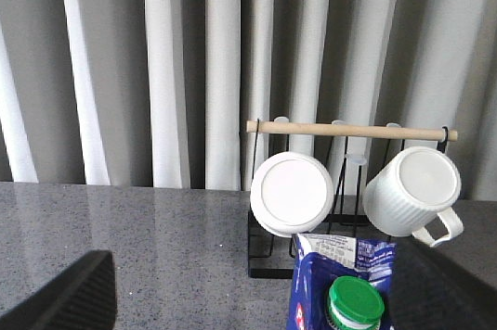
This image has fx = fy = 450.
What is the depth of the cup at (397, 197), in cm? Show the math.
Real size ≈ 11.0 cm
Edge pixels: (363, 200), (458, 194)
Size in the image = √((458 - 363)² + (200 - 194)²) = 95 px
Distance = focal length · real size / size in the image = 450 · 11.0 / 95 = 52.1 cm
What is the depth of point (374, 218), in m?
0.538
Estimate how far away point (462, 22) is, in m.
0.596
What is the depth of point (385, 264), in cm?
27.6
